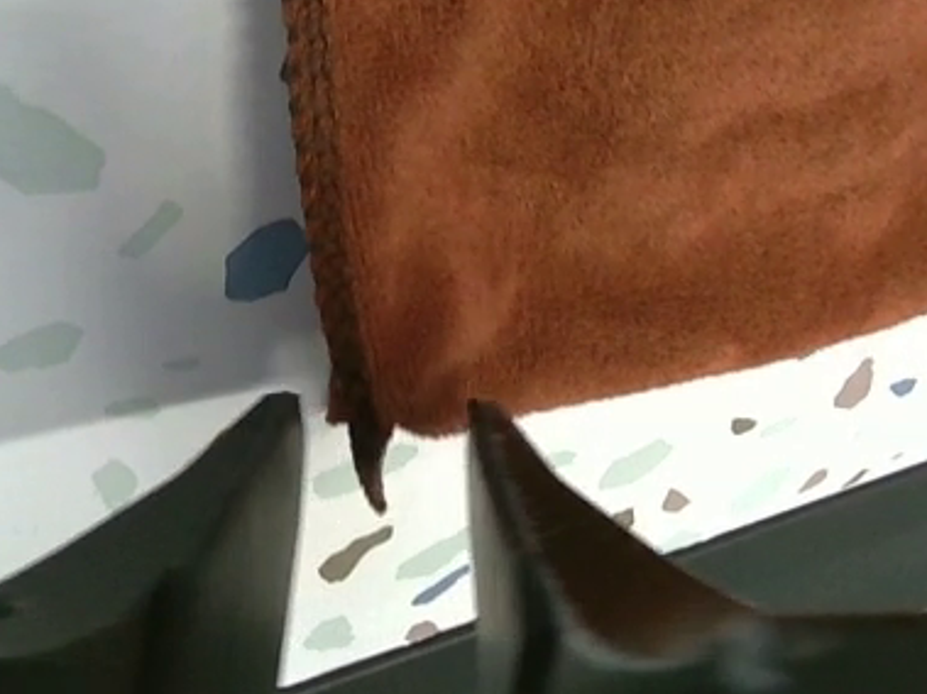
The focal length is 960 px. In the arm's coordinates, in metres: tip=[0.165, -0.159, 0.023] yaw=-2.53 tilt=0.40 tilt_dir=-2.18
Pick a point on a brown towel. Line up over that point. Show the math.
Brown towel: at (742, 3)
Going straight down, the gripper lands at: (369, 387)
Gap right in the picture: about 0.055 m
Gap up in the picture: about 0.056 m
Picture right, in the arm's axes = (cos(yaw), sin(yaw)) = (cos(-2.53), sin(-2.53)) = (-0.819, -0.574)
Picture up, in the arm's axes = (-sin(yaw), cos(yaw)) = (0.574, -0.819)
Move = gap right * picture right + gap up * picture up = 0.055 * (-0.819, -0.574) + 0.056 * (0.574, -0.819) = (-0.013, -0.077) m
Goal = tip + move = (0.165, -0.159) + (-0.013, -0.077) = (0.152, -0.236) m
Distance to move = sqrt((-0.013)^2 + (-0.077)^2) = 0.078 m
Lined up before the move (within 0.02 m)? 0.078 >= 0.02, so no
